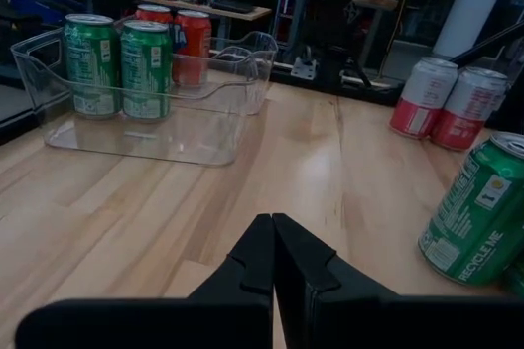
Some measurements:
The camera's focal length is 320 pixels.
- Were the photo reflected across its horizontal midline, where would the red can @ (433,76) end up, right or left?
- Right.
- In a depth map from this camera where larger values mean farther, would the green can @ (495,209) have a larger value than the red can @ (433,76)?
- No.
- In a depth visualization where nearer surfaces are drawn brighter, which would appear darker, the red can @ (433,76) or the green can @ (495,209)?
- The red can.
